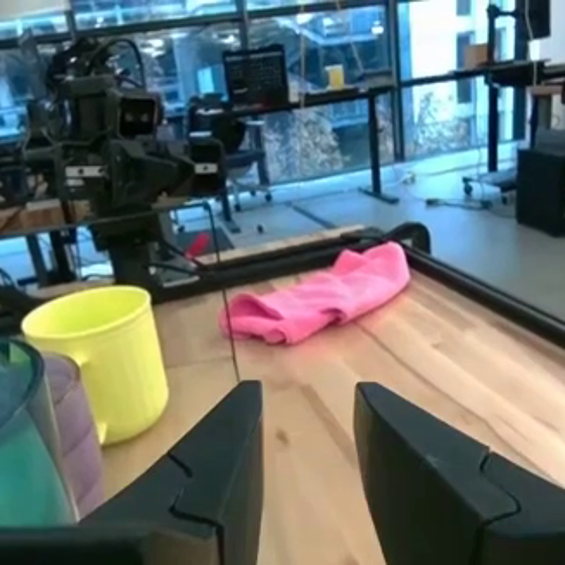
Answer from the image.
[request] What's the horizontal offset of the yellow mug near <101, 342> from the tool tip in this view?
[reply] I'd say 4.6 in left.
[request] Looking down the gripper's axis, how far ahead of the tips is the yellow mug near <101, 342>?
[reply] 9.0 in along the approach axis.
